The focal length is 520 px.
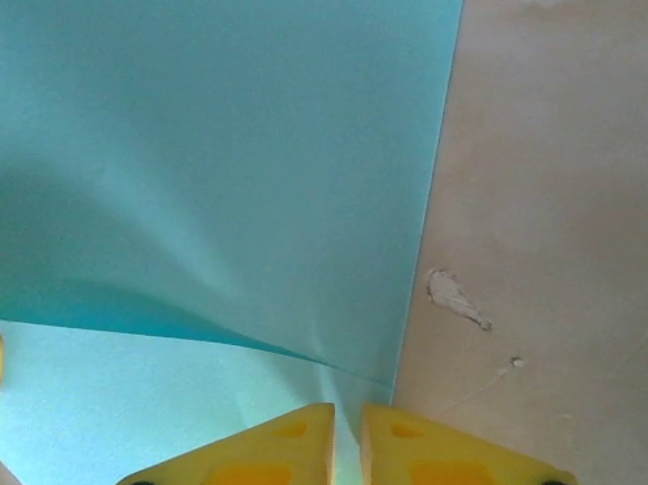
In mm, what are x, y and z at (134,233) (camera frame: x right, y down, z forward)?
(-39, -2, 107)

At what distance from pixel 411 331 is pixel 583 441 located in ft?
0.104

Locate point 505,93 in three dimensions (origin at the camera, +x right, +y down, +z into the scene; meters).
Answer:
(0.027, -0.022, 0.076)

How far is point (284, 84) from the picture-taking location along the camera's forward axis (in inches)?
3.55

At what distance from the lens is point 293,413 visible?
85 mm

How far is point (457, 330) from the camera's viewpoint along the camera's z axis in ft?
0.278

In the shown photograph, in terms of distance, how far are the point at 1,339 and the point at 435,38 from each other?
0.408ft

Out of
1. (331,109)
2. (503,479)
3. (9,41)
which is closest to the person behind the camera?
(503,479)

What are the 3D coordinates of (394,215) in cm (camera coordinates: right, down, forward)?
(1.2, -0.5, 8.6)

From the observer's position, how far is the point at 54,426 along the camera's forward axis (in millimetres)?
130

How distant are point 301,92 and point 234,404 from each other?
0.205ft

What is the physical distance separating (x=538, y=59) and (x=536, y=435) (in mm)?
59

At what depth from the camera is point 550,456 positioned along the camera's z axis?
8.2 centimetres

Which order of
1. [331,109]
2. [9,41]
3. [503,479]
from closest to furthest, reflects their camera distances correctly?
[503,479]
[331,109]
[9,41]

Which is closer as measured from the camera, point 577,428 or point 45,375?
point 577,428

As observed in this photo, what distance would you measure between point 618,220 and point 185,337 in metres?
0.082

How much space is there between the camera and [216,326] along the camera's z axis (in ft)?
0.336

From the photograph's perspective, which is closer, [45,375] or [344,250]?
[344,250]

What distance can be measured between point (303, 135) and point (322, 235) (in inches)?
0.71

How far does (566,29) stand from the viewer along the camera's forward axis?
7.1 cm

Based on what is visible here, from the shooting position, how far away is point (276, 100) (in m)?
0.091

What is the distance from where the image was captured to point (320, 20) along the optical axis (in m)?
0.086
